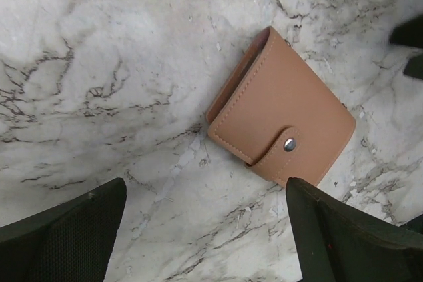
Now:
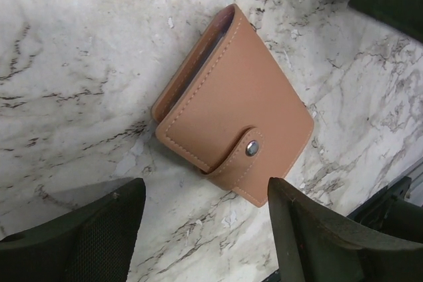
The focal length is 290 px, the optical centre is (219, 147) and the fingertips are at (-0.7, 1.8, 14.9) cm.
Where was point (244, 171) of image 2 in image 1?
[283, 165]
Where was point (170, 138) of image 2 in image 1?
[219, 136]
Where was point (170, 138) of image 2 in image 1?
[218, 136]
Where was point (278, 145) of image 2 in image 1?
[318, 142]
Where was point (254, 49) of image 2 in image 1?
[288, 61]
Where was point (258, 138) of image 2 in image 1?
[295, 136]
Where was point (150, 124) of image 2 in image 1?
[205, 125]
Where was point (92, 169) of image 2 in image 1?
[162, 159]
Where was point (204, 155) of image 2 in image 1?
[248, 150]
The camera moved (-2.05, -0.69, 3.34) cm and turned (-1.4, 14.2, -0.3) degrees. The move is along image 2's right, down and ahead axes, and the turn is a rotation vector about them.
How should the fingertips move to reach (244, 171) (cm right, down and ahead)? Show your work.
Same point in image 1: (283, 165)
Lens distortion: small
Corrected for the turn = (283, 165) rotated by (1.4, -14.2, 0.3) degrees = (210, 158)
Shift in x = 210 − 244 = -34 px
Pixels from centre = 210 − 219 = -9 px
Depth = (focal length × move right − pixels from centre × move ahead) / shift = (290 × (-2.05) − (-9) × 3.34) / (-34) = (-594.5 − (-30.06)) / (-34) = -564.44 / (-34) = 16.6 cm
Right of the camera = (x − centre x) × depth / focal length = (244 − 219) × 16.6 / 290 = 1.4 cm
Down from the camera = (y − centre y) × depth / focal length = (171 − 147) × 16.6 / 290 = 1.4 cm
Offset = (right, down, depth) − fingertips = (1.4, 1.4, 16.6) − (-0.7, 1.8, 14.9) = (2.1, -0.4, 1.7) cm
Between the fingers? maybe
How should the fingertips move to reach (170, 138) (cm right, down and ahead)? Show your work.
Same point in image 1: (219, 136)
Lens distortion: small
Corrected for the turn = (219, 136) rotated by (1.4, -14.2, 0.3) degrees = (146, 128)
Shift in x = 146 − 170 = -24 px
Pixels from centre = 146 − 219 = -73 px
Depth = (focal length × move right − pixels from centre × move ahead) / shift = (290 × (-2.05) − (-73) × 3.34) / (-24) = (-594.5 − (-243.82)) / (-24) = -350.68 / (-24) = 14.6 cm
Right of the camera = (x − centre x) × depth / focal length = (170 − 219) × 14.6 / 290 = -2.5 cm
Down from the camera = (y − centre y) × depth / focal length = (138 − 147) × 14.6 / 290 = -0.5 cm
Offset = (right, down, depth) − fingertips = (-2.5, -0.5, 14.6) − (-0.7, 1.8, 14.9) = (-1.8, -2.3, -0.3) cm
Between the fingers? no
